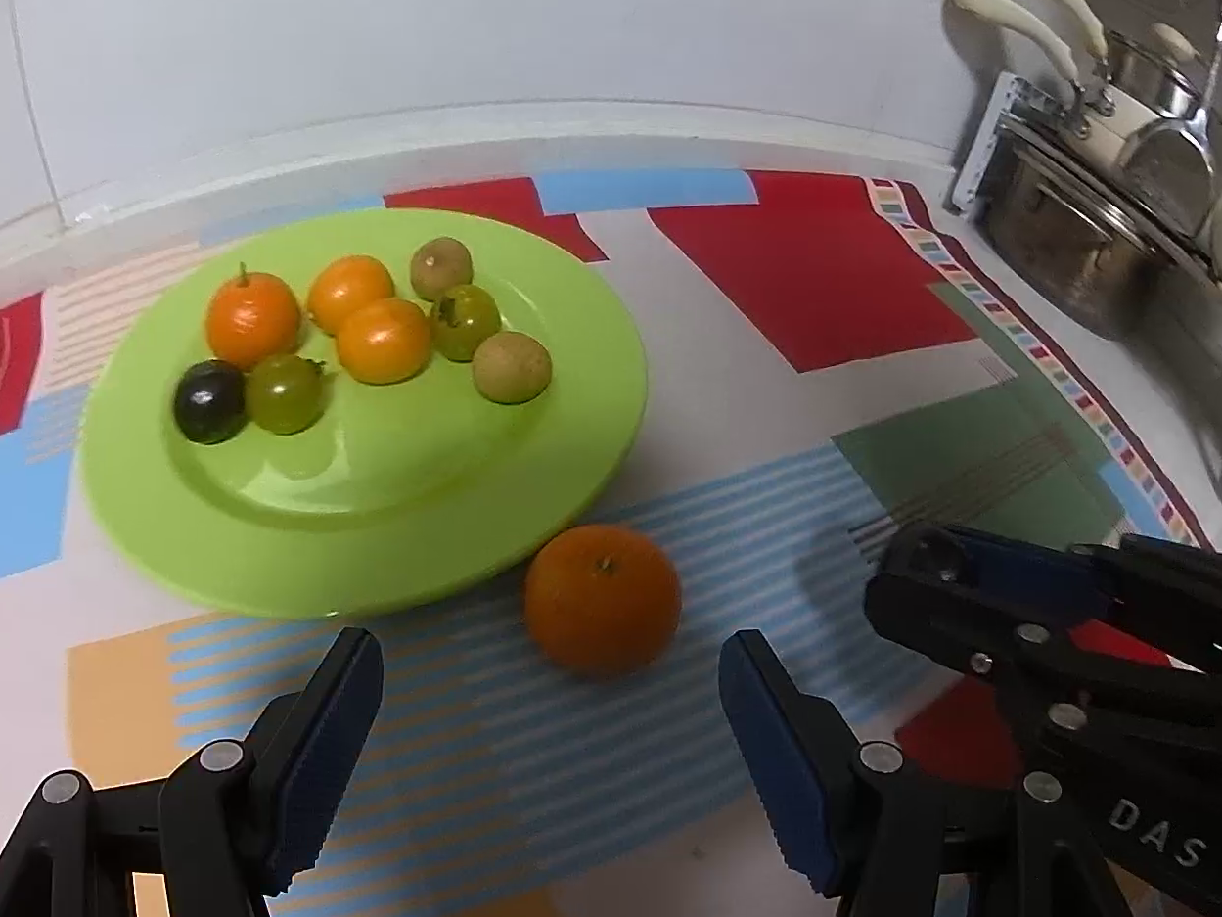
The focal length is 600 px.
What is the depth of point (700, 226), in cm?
32.6
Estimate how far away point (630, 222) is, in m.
0.322
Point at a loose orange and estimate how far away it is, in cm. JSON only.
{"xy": [603, 600], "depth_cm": 14.2}
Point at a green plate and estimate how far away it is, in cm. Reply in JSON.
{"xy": [402, 534], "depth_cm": 16.8}
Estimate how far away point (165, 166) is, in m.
0.240
